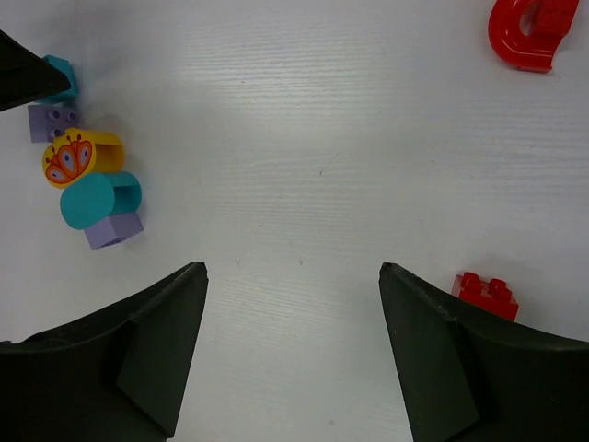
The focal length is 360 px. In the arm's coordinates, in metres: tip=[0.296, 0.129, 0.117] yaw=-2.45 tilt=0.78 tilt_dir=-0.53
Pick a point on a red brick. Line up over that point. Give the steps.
Red brick: pixel (485, 295)
Going straight down, the gripper lands at: (347, 227)
Error right in the image ≈ 0.087 m
Error up in the image ≈ -0.033 m
Image right, in the arm's axes = (cos(yaw), sin(yaw)) = (cos(-2.45), sin(-2.45)) = (-0.770, -0.638)
Image up, in the arm's axes = (-sin(yaw), cos(yaw)) = (0.638, -0.770)
Move = error right × image right + error up × image up = 0.087 × (-0.770, -0.638) + (-0.033) × (0.638, -0.770) = (-0.088, -0.030) m
Goal = tip + move = (0.296, 0.129) + (-0.088, -0.030) = (0.208, 0.099) m
Length of the move = √((-0.088)² + (-0.030)²) = 0.093 m
Already lined up (within 0.02 m)? 0.093 ≥ 0.02, so no
